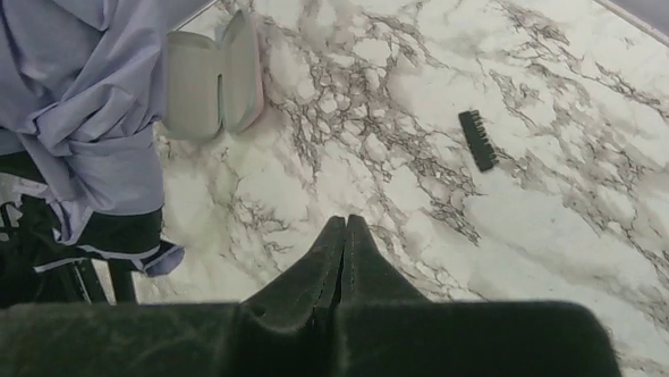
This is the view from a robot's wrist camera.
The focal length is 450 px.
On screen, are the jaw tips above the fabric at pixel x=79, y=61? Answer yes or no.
no

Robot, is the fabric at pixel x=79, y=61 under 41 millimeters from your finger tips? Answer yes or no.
no

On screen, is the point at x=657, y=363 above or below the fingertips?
below

